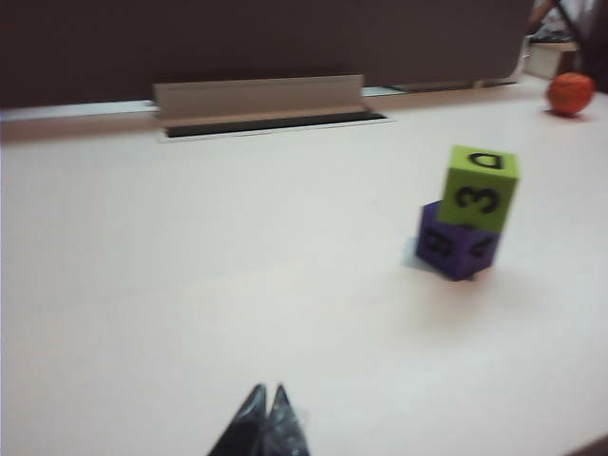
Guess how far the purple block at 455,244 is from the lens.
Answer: Roughly 354 mm
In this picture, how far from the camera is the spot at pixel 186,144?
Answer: Roughly 612 mm
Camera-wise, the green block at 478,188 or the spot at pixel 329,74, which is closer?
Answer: The green block at 478,188
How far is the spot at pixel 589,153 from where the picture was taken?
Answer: Roughly 646 mm
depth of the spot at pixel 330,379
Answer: Roughly 277 mm
